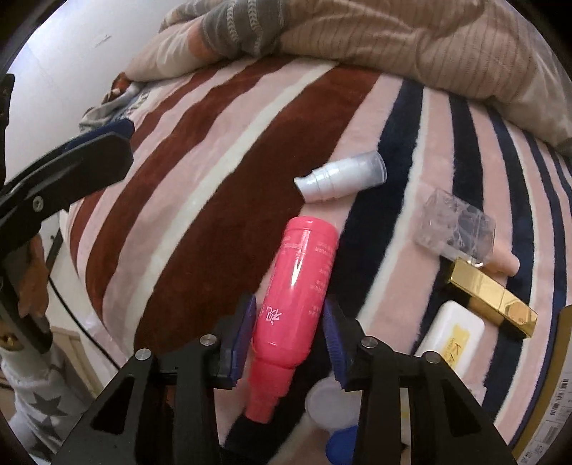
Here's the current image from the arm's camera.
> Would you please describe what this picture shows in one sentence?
A black gripper is holding a pink bottle over a striped cloth, with several small cosmetic-like containers lying nearby.
> Does the spot at (155,363) appear deeper in the image than the point at (449,336)? (Y/N)
N
> how about the point at (339,177), is it farther than 9cm from the camera
(Y/N)
Y
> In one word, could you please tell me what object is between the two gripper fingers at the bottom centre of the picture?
Bottle
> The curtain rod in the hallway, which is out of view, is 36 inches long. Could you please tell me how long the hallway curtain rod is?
The hallway curtain rod is 36 inches long.
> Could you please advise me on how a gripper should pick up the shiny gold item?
Grip it gently across its narrow sides, as its smooth, shiny surface may be slippery.
> Camera-to-spot at (177,142) range?
Measured from the camera, the spot at (177,142) is 22.5cm away.
> camera to the pink bottle at (296,297) distance pls
Seen from the camera, the pink bottle at (296,297) lies at a depth of 10.6cm.
